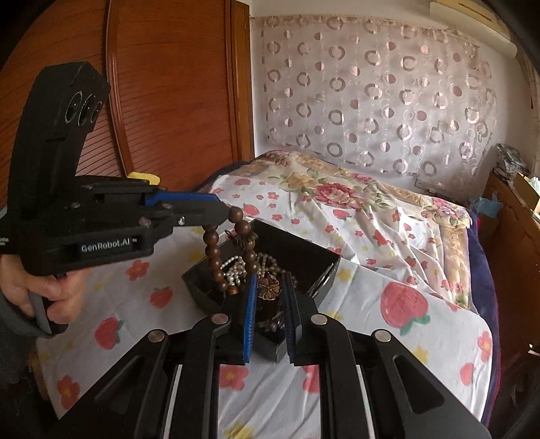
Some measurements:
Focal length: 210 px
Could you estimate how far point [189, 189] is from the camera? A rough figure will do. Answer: Point [189, 189] sits about 105 centimetres away.
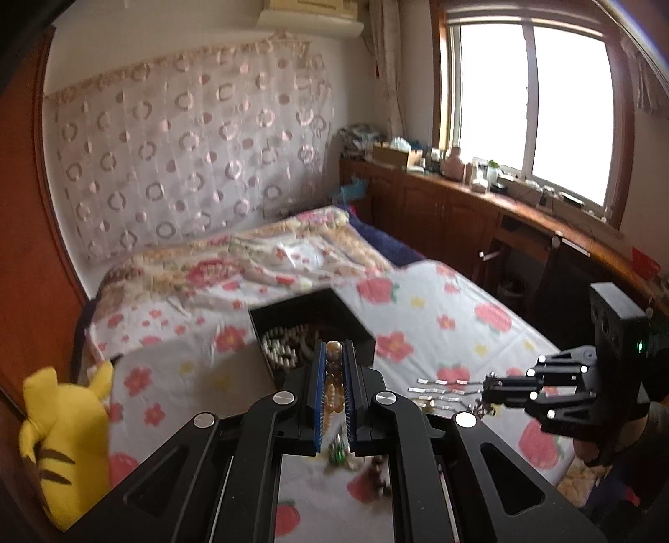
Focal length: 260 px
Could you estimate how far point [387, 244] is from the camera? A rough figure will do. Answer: Point [387, 244] sits about 121 centimetres away.
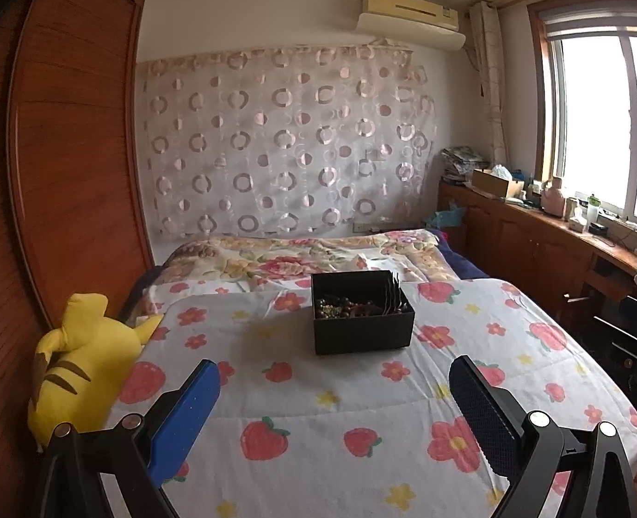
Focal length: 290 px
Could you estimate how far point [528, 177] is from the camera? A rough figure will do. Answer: Point [528, 177] sits about 161 centimetres away.
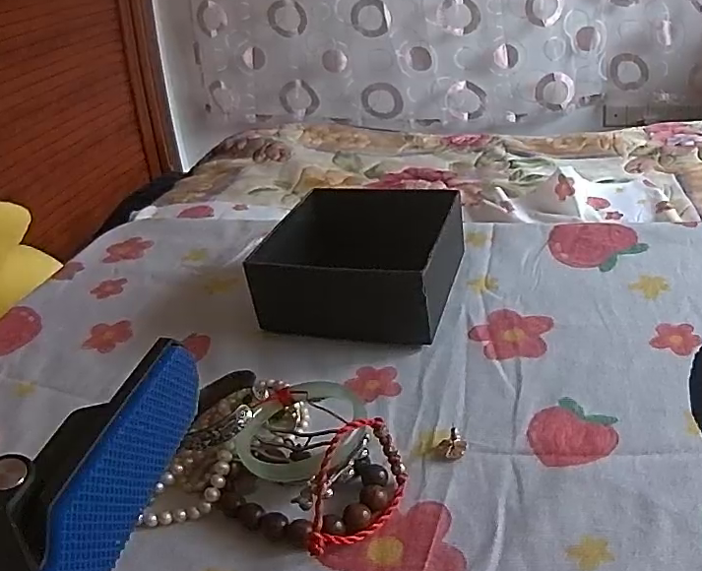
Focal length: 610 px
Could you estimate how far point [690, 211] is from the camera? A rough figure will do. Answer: Point [690, 211] sits about 101 centimetres away.
